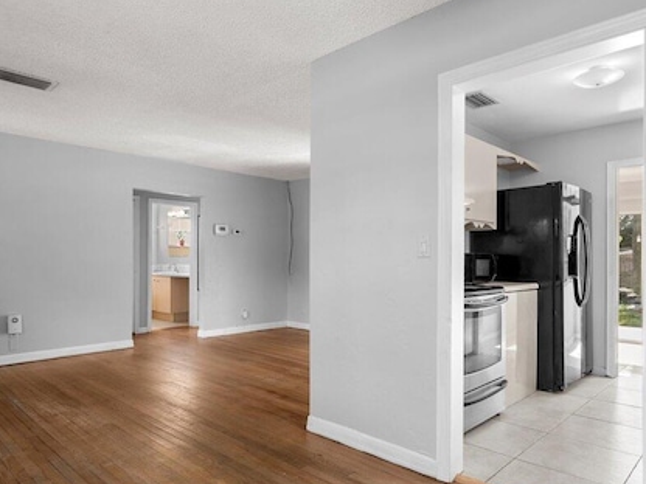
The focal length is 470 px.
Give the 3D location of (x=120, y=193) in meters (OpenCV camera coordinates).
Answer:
(-2.61, -0.62, 6.17)

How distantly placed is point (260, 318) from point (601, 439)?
571 cm

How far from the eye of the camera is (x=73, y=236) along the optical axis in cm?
574

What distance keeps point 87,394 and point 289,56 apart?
323 centimetres

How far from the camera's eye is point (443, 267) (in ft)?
8.01

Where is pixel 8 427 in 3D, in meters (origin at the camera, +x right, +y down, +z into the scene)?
(-2.17, 1.29, 3.24)

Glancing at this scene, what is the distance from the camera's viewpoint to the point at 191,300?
8.77 m

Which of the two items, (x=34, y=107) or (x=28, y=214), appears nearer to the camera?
(x=34, y=107)

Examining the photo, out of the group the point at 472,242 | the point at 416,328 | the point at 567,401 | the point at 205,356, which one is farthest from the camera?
the point at 205,356

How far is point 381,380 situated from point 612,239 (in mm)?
3310

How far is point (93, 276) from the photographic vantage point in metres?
5.90

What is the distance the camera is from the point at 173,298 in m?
8.77

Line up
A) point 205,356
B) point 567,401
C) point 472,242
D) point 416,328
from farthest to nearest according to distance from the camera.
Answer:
point 205,356
point 472,242
point 567,401
point 416,328

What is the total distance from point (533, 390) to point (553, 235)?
1391 mm

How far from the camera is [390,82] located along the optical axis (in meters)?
2.76

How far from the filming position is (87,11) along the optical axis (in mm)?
2705

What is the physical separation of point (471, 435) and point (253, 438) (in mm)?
1445

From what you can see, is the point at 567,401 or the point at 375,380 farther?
the point at 567,401

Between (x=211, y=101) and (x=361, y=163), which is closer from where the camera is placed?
(x=361, y=163)

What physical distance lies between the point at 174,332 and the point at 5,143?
3.64m

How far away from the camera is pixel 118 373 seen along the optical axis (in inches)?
190

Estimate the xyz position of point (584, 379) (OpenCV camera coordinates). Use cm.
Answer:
(258, 136, 449)

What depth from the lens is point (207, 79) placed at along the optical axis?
3.72 metres
